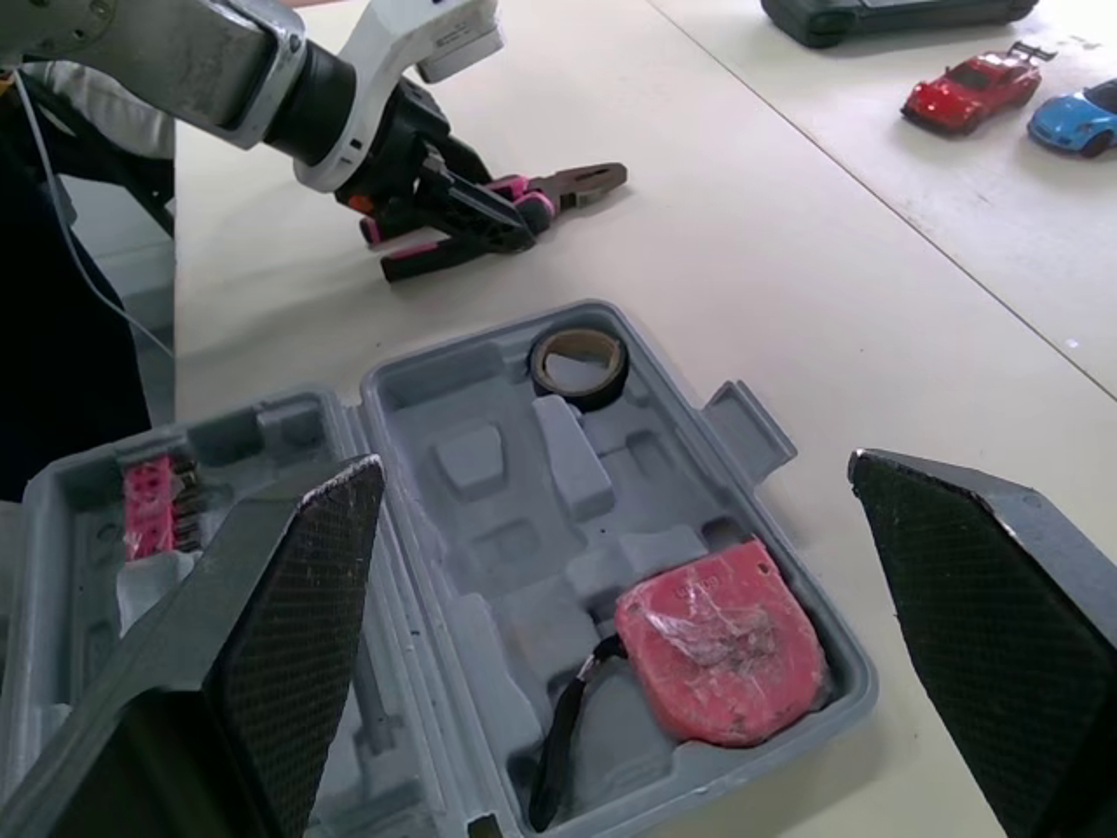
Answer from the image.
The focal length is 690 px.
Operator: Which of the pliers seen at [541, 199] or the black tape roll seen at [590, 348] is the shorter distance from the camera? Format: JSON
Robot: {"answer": "black tape roll"}
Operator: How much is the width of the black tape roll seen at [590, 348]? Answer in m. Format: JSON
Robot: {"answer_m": 0.044}
